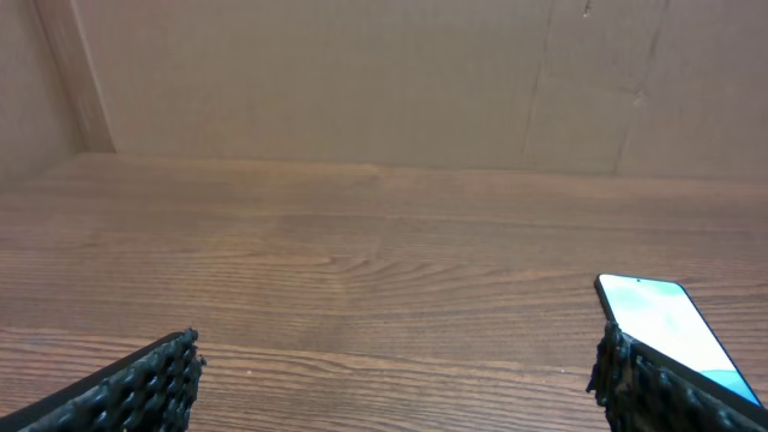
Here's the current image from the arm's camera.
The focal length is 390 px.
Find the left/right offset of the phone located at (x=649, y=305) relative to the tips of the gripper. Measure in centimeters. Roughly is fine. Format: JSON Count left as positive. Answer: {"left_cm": -23}
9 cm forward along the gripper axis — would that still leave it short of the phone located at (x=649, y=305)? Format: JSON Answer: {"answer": true}
